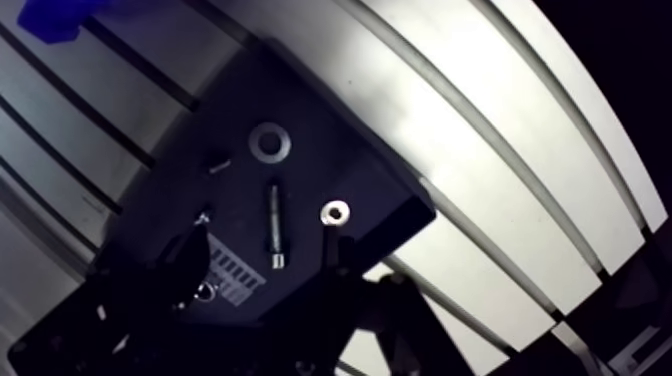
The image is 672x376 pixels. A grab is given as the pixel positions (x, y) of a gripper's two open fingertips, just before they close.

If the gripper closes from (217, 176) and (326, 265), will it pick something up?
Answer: No

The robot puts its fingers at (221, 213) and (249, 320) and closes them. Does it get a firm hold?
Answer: No

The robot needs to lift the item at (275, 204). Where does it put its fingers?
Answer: [[252, 223], [302, 221]]

